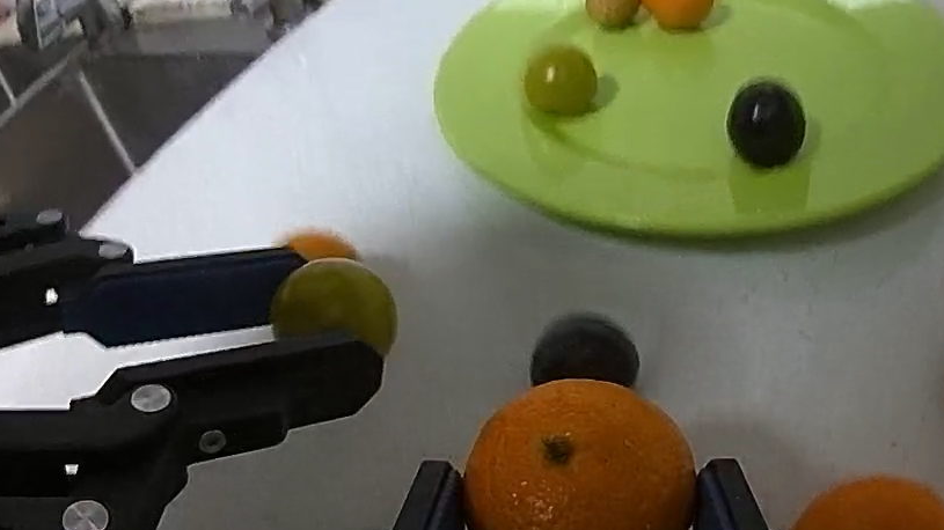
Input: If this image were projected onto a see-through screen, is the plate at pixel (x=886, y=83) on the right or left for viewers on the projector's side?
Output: Right
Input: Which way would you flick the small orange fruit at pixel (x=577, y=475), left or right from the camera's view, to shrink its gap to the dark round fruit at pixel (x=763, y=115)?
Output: Right
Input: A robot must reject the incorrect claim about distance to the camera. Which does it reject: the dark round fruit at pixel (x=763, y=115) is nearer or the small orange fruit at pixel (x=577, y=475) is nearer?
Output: The dark round fruit is nearer
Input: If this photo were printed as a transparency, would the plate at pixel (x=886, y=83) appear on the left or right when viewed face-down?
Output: Left
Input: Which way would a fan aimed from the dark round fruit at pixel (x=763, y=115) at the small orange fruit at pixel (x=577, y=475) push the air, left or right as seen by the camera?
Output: Left
